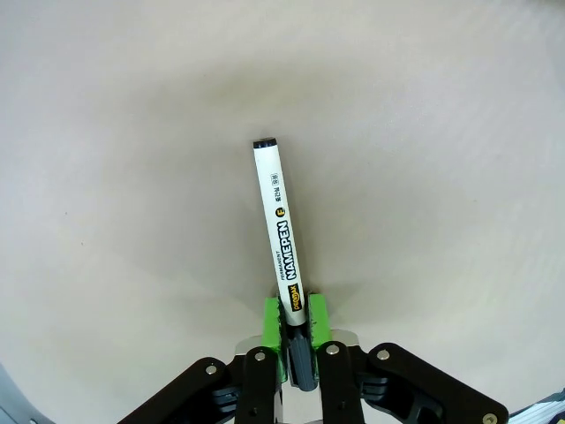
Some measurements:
Operator: How much larger is the depth of point column 503, row 321 than that of the marker at pixel column 275, row 213? I need it in metres.
Robot: ~0.028 m
Operator: Compute the norm of the vector from point column 274, row 255 to the marker at pixel column 275, row 213. I need it in metres.
Robot: ~0.019 m
Operator: If I'm looking through this camera, how far away is point column 504, row 317? I need it in metres.
Robot: ~0.161 m
Operator: What's the depth to point column 285, row 307? I need it in metres.
Robot: ~0.142 m
